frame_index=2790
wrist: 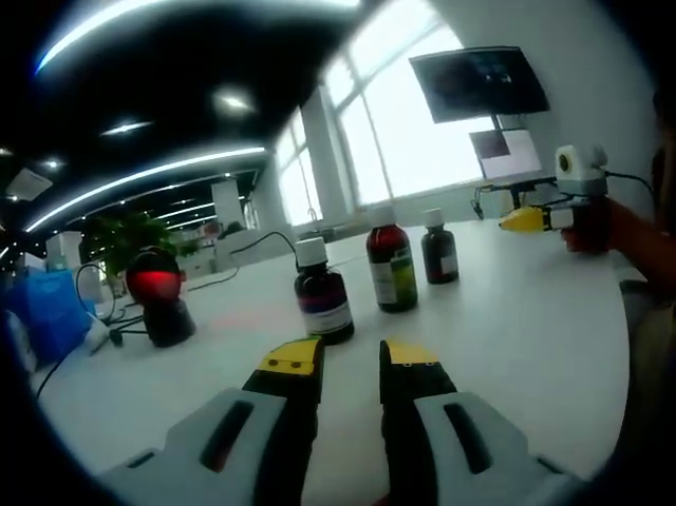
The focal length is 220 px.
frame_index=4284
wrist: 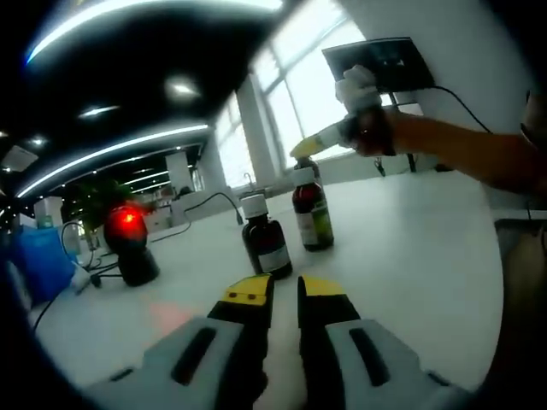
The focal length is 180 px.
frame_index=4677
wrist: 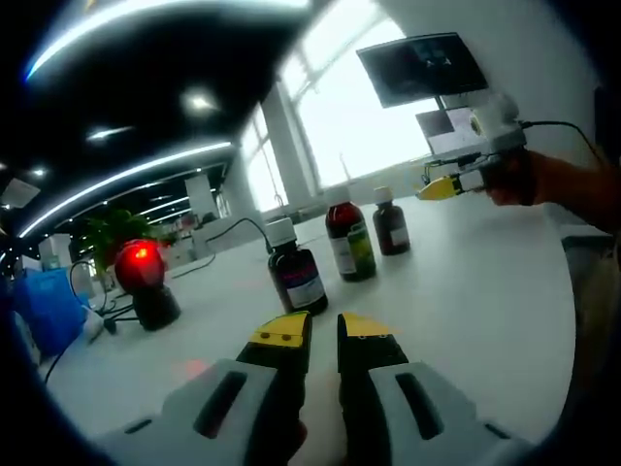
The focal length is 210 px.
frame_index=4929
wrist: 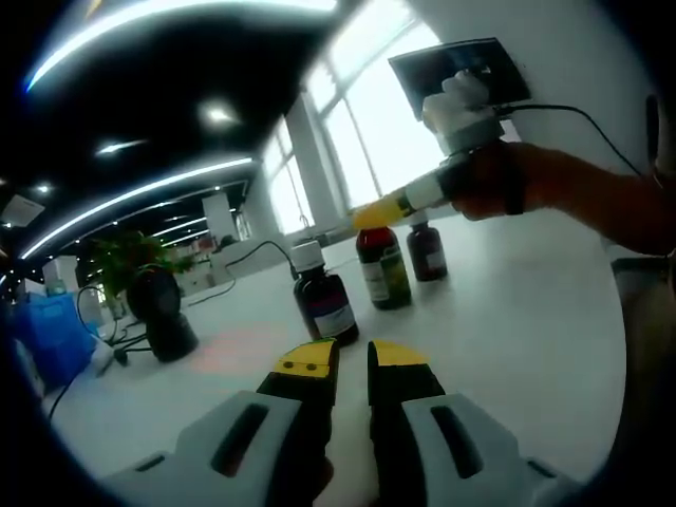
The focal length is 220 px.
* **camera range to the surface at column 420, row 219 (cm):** 27.8
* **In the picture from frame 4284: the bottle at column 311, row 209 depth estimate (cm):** 24.8
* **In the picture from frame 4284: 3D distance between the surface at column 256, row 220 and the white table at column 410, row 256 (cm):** 19.2
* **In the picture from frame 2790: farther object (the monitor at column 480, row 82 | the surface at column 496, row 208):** surface at column 496, row 208
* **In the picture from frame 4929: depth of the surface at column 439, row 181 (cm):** 17.9
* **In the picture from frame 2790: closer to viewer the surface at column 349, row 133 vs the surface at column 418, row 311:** surface at column 418, row 311
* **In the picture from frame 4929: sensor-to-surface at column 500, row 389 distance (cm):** 9.1
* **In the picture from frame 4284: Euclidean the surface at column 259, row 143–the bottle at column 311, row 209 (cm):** 264.1
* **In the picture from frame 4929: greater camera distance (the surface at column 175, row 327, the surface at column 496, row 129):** surface at column 175, row 327
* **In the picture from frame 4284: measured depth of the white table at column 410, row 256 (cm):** 16.7
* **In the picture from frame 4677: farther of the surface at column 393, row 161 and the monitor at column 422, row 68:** surface at column 393, row 161
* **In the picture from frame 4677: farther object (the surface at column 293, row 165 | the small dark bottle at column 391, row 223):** surface at column 293, row 165
